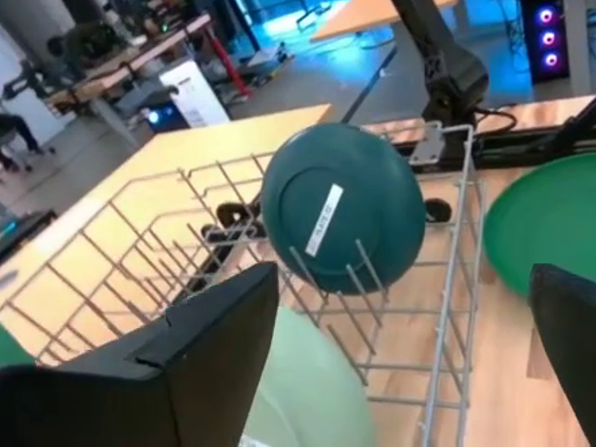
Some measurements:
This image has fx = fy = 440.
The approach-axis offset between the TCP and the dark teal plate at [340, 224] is 322mm.
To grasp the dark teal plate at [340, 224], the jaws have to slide left.
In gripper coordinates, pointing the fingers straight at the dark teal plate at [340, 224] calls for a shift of 36mm to the left and 115mm down.
